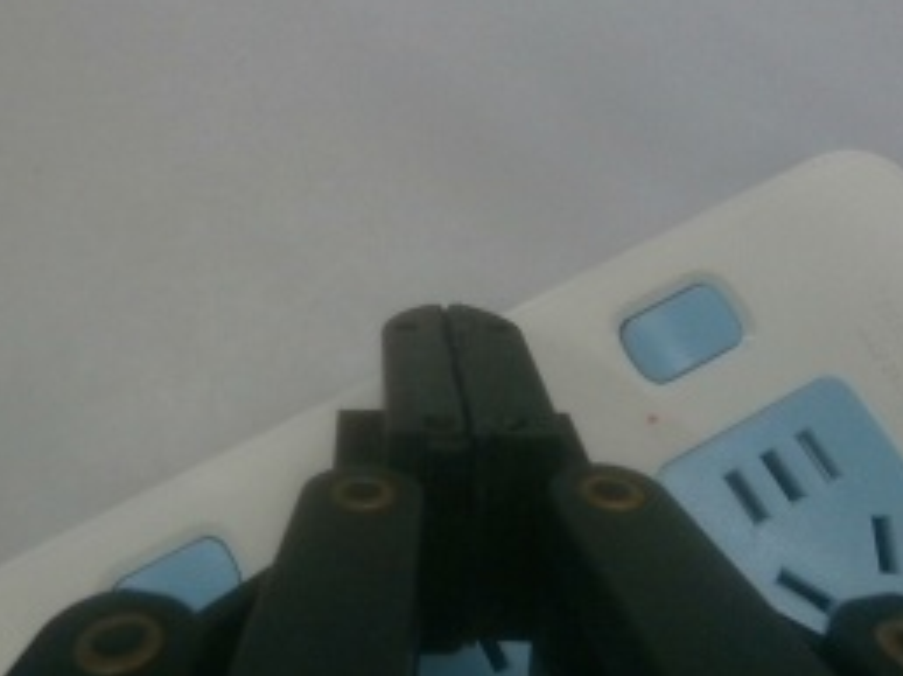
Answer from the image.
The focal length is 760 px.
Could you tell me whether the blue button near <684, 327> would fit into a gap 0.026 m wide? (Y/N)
Y
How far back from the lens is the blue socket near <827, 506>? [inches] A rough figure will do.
4 in
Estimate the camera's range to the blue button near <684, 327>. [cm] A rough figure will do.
12 cm
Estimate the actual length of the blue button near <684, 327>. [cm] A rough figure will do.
2 cm
